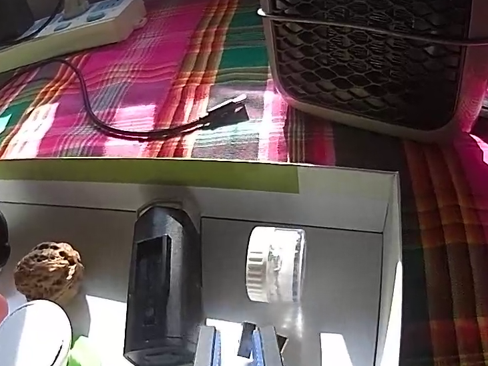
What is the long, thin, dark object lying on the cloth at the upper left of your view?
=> A black cable
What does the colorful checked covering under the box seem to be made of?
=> Woven fabric
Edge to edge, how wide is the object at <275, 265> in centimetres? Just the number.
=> 1.9
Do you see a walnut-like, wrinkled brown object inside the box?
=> Yes, on the left side
